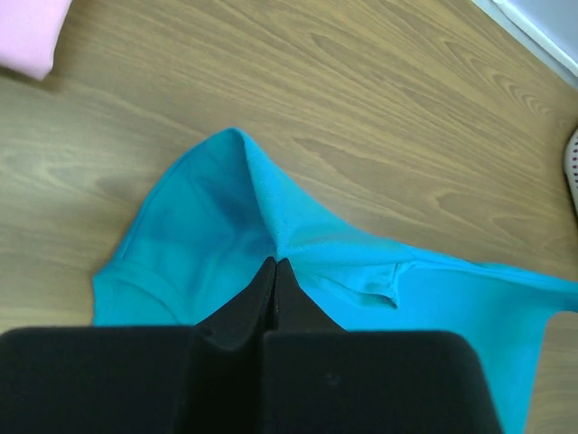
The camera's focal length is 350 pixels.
Distance of the bunched teal t-shirt at (226, 217) from the lens?
[1] 432 millimetres [2] 271 millimetres
-> 2
Estimate the depth separation of the surface at (127, 34) relative to the surface at (83, 385).
[1] 214 millimetres [2] 1044 millimetres [3] 615 millimetres [4] 362 millimetres
-> 1
Is the surface at (159, 298) located more distant from the camera compared to the surface at (553, 34)?
[1] Yes [2] No
-> 2
